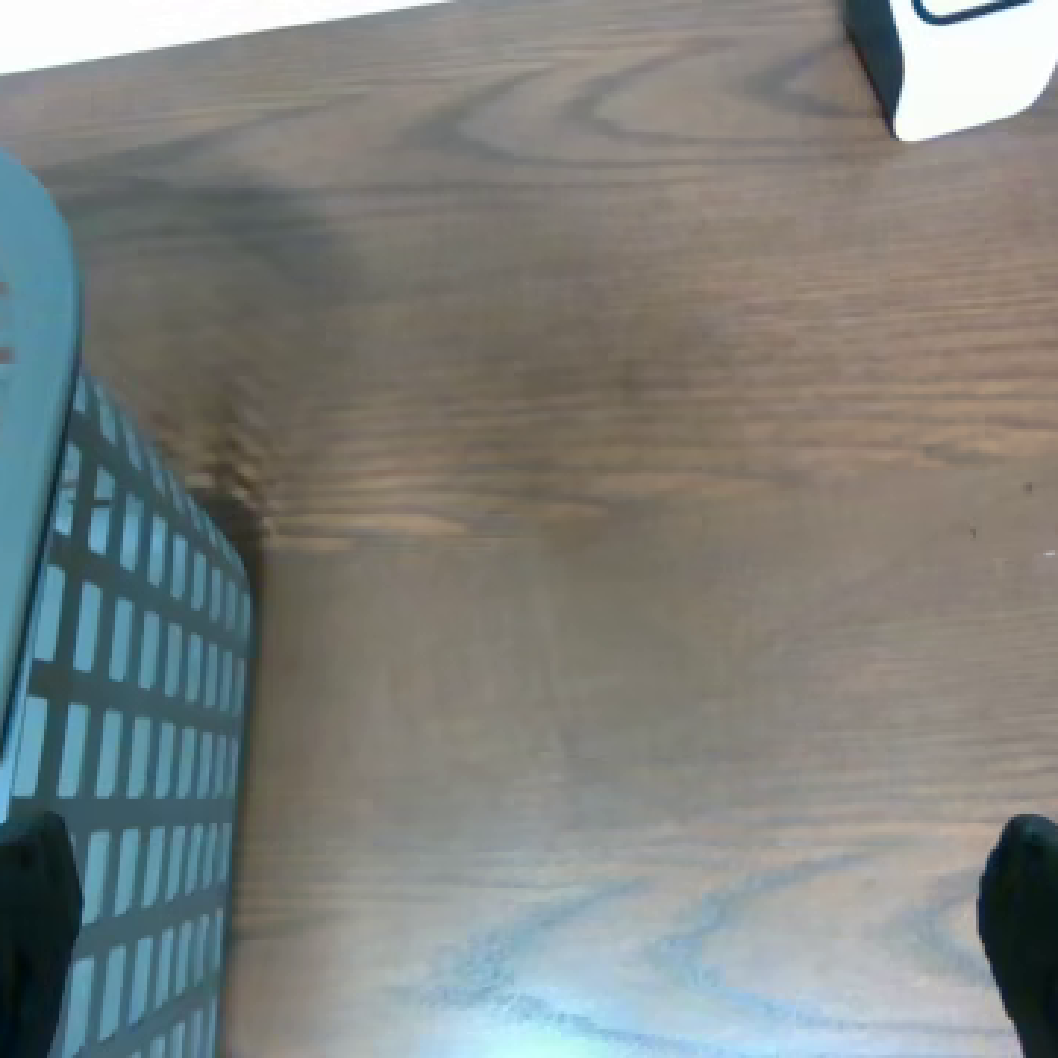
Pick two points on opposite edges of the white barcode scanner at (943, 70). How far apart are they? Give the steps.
Physical size ≈ 9.6 cm
Edge pixels: (868, 70), (1053, 70)
Size in the image = 1053 − 868 = 185 px
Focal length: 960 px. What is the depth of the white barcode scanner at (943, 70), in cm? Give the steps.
Depth = focal length × physical size ÷ size in the image = 960 × 9.6 ÷ 185 = 49.8 cm
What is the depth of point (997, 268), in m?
0.520
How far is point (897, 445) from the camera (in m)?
0.497
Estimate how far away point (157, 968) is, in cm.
33.9
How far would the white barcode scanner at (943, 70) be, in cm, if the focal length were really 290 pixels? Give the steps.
Depth = focal length × physical size ÷ size in the image = 290 × 9.6 ÷ 185 = 15.0 cm
